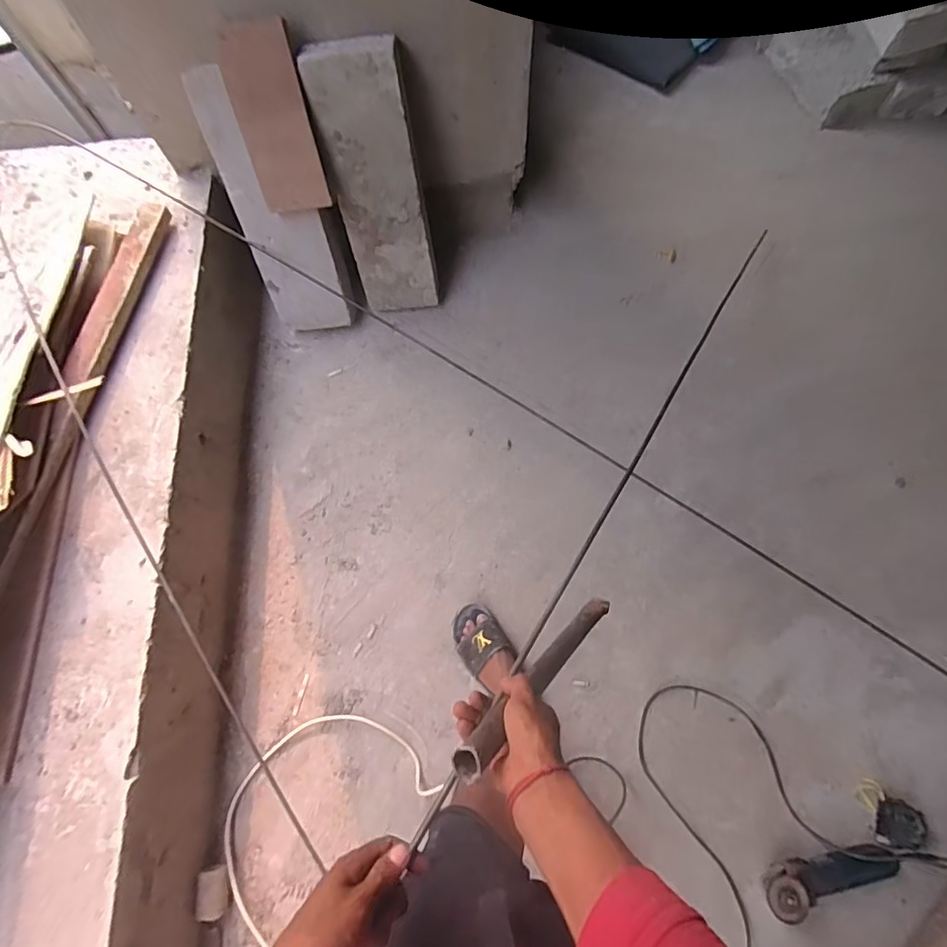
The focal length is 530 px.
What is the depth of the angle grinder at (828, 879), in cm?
99.7
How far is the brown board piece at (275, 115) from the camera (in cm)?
107.5
